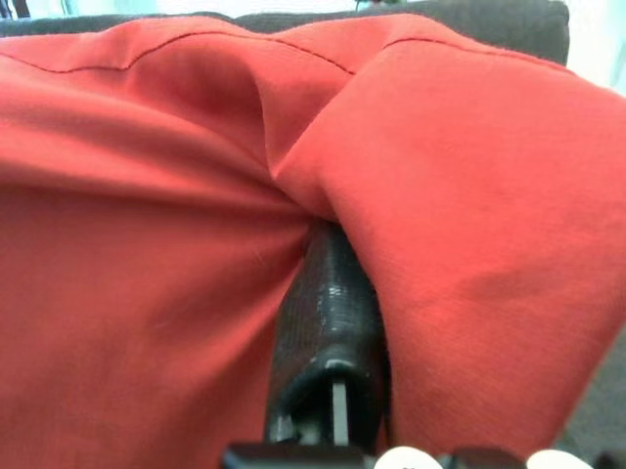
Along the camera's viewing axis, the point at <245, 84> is 9 centimeters out.
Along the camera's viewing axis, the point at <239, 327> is 9 centimeters out.
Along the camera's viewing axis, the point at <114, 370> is 8 centimeters out.
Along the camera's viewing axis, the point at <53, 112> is 9 centimeters out.
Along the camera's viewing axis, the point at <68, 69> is 10 centimeters out.
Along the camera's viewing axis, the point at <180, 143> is 9 centimeters out.
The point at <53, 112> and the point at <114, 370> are 6 centimeters apart.
